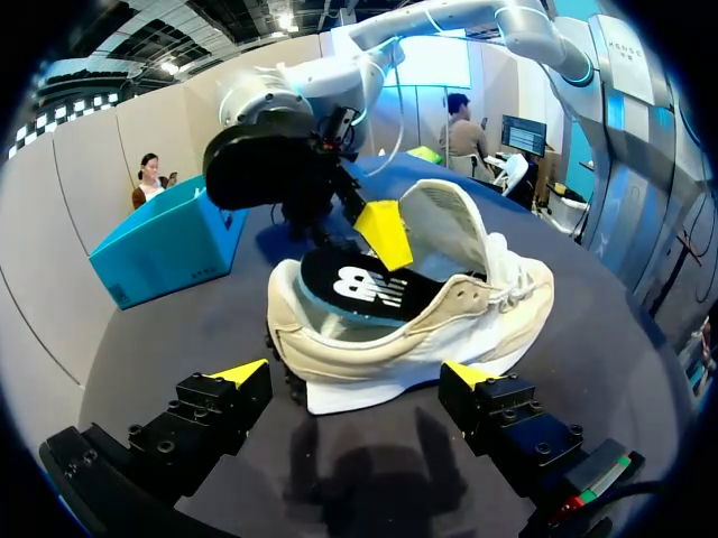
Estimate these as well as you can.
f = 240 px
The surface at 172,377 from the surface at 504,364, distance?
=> 35.9 centimetres
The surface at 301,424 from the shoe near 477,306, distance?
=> 16.8 centimetres
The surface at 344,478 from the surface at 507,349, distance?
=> 16.8 centimetres
